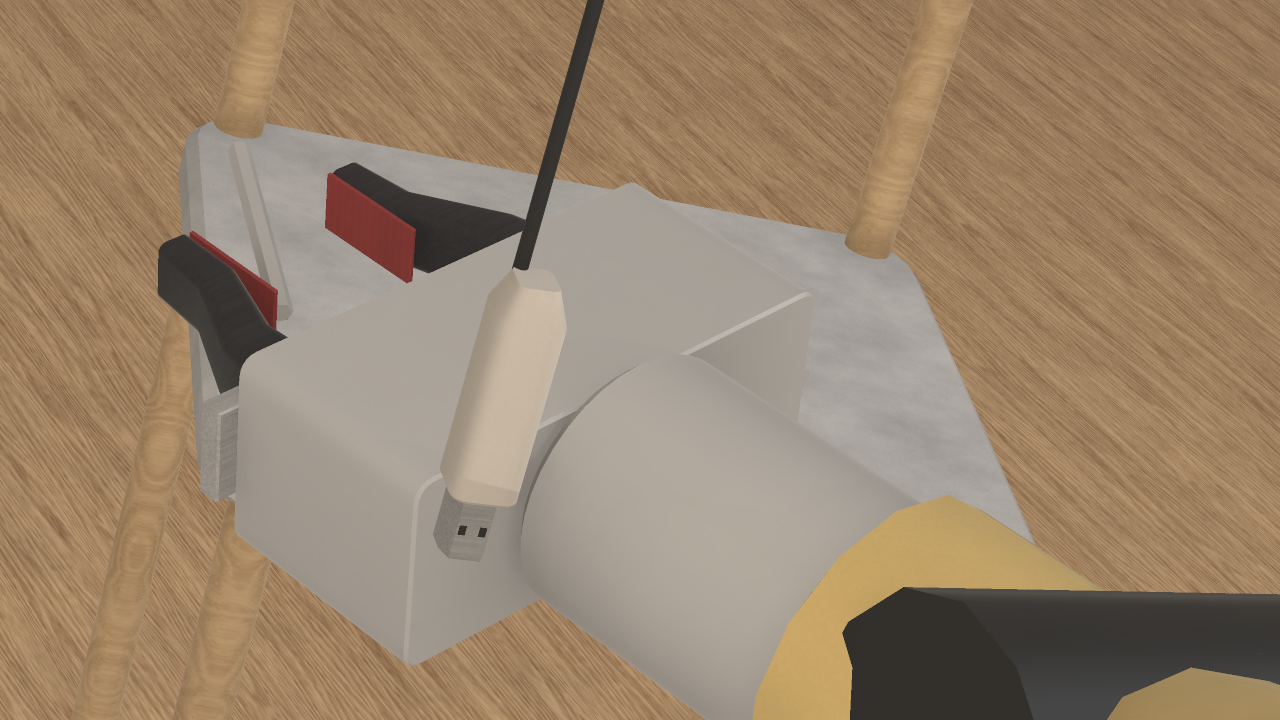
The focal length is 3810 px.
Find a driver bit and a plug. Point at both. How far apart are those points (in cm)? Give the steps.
Driver bit: pixel (259, 225), depth ~ 86.9 cm
Plug: pixel (499, 408), depth ~ 61.5 cm
Difference across the image ~ 7.5 cm
Depth difference = 86.9 - 61.5 = 25.4 cm
Distance = sqrt(difference across the image**2 + depth difference**2) = sqrt(7.5**2 + 25.4**2) = 26.5 cm
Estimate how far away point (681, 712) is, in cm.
264.2
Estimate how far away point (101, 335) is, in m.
2.91
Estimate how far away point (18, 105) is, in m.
3.25
